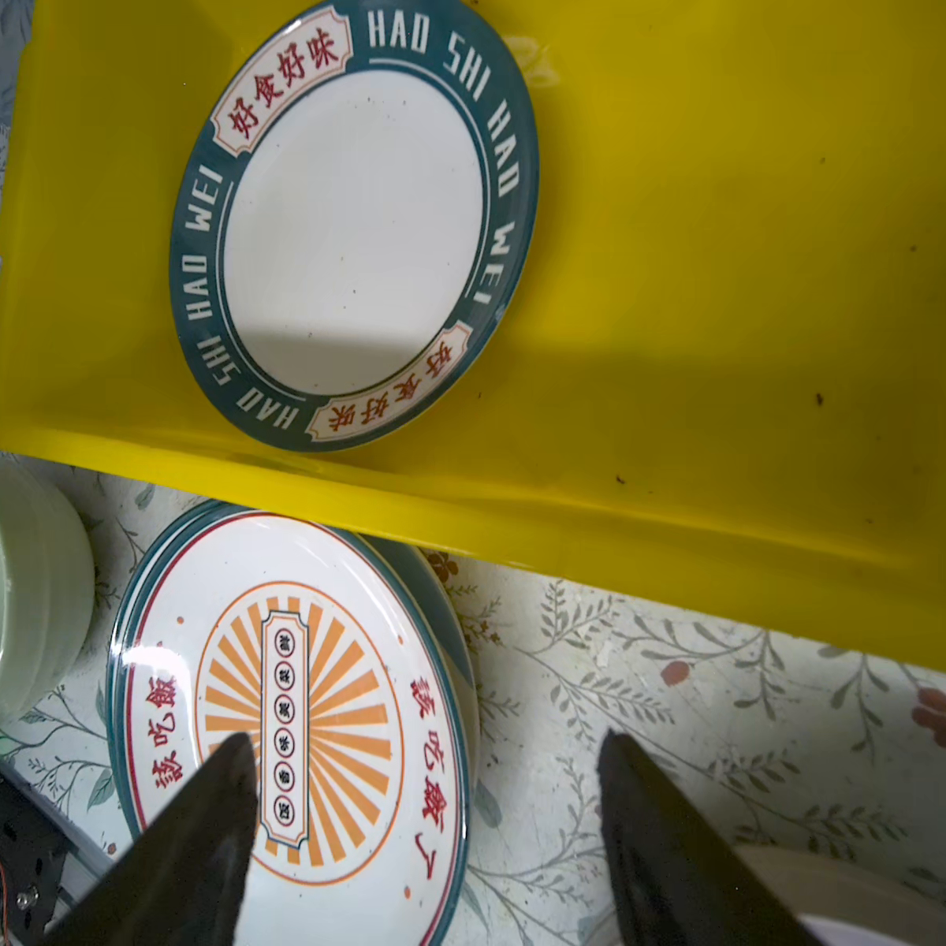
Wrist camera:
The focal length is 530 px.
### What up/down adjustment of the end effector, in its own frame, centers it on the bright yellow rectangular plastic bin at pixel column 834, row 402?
0.9 inches up

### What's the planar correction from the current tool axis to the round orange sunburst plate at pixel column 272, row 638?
2.9 inches left, then 3.8 inches down

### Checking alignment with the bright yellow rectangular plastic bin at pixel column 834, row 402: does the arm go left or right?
Right

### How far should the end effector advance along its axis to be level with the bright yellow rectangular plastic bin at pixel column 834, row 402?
Approximately 4.2 inches

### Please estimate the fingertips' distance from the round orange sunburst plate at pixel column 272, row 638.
Approximately 7.0 inches

